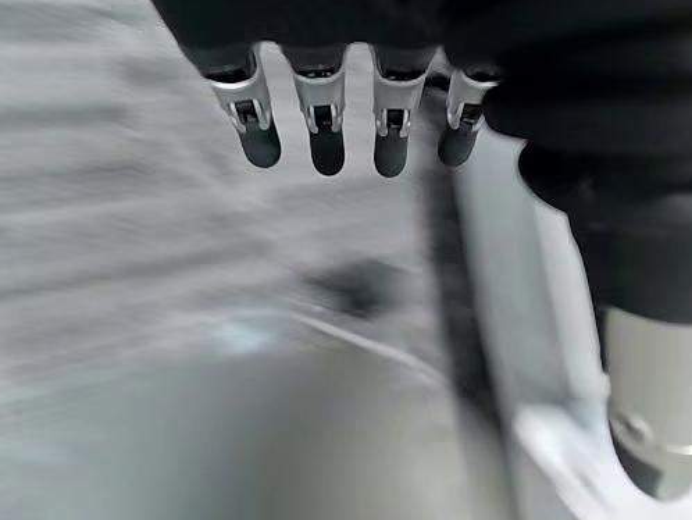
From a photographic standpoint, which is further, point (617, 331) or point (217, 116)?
point (217, 116)

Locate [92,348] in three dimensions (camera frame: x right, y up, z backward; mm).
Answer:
(-323, -114, -594)

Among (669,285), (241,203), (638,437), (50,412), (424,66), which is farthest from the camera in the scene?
(241,203)

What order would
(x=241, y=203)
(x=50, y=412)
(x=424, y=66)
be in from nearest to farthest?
(x=424, y=66) → (x=50, y=412) → (x=241, y=203)

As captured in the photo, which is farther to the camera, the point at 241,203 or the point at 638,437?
the point at 241,203

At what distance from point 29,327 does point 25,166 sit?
0.703ft

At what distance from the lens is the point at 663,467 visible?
80 mm

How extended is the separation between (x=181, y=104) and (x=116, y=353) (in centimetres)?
36.2

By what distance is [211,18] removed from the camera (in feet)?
0.256

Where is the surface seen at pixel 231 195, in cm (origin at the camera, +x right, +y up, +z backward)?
(-17.0, 9.7, -67.6)

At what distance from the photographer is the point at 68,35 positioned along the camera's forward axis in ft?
2.119

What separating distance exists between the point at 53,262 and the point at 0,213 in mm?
88

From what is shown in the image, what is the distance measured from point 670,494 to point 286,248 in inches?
24.46

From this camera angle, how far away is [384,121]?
171 millimetres

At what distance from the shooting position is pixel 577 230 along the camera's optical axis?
0.222ft

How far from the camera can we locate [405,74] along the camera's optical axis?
0.434 ft

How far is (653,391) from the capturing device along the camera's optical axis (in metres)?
0.072

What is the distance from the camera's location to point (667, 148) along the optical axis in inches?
1.92

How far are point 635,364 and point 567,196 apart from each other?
0.112ft

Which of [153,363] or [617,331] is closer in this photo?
[617,331]

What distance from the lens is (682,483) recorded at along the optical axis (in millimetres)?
82

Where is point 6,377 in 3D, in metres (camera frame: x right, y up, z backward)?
(-0.404, -0.141, -0.562)

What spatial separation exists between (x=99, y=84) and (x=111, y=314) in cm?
32.2
